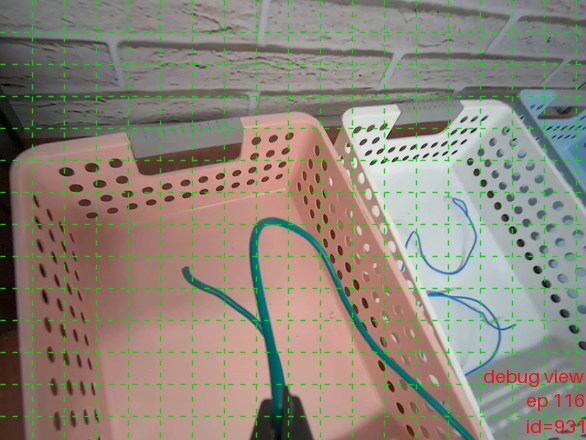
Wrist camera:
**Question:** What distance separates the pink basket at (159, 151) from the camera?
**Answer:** 207 mm

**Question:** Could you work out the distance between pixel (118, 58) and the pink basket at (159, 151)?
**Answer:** 125 mm

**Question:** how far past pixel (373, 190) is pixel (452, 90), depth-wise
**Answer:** 230 mm

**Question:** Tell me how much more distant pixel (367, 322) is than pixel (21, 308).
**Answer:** 89 mm

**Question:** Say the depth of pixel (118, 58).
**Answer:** 267 mm

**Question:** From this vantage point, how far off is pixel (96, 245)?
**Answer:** 232 mm

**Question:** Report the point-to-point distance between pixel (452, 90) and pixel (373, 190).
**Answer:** 326 mm

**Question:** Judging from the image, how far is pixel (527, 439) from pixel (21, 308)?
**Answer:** 370 mm

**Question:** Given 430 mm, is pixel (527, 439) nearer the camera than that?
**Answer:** Yes

